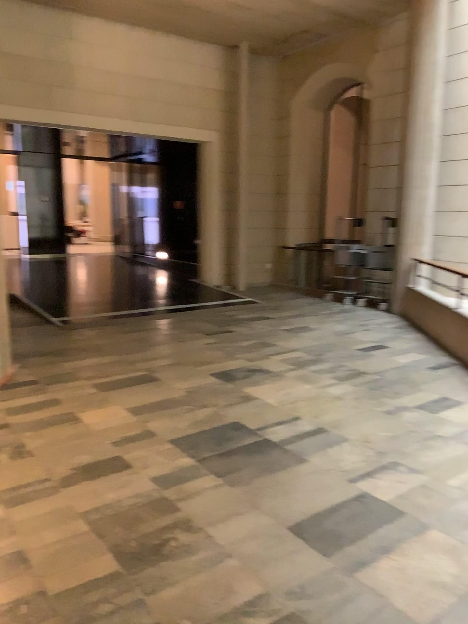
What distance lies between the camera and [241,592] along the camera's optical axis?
83.3 inches

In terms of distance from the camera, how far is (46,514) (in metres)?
2.66

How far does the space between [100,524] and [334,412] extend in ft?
6.85

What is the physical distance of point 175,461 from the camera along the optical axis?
3.25 meters

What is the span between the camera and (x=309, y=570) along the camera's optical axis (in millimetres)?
2254

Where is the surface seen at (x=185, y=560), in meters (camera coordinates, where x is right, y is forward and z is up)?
(-0.22, 2.31, -1.11)

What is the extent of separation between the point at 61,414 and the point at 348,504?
7.45 ft

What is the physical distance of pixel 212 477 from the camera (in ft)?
9.99

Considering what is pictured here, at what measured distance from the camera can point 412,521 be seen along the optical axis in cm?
262

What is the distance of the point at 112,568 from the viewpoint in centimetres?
227

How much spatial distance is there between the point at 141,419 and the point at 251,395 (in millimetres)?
1005

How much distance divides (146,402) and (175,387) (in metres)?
0.42

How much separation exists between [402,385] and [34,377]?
10.9 ft

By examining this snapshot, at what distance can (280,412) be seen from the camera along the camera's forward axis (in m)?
4.07

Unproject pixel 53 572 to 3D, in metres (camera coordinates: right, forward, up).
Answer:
(-0.78, 2.24, -1.13)

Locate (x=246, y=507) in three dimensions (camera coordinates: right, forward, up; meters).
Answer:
(0.06, 2.74, -1.04)

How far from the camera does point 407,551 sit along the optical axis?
2389 mm
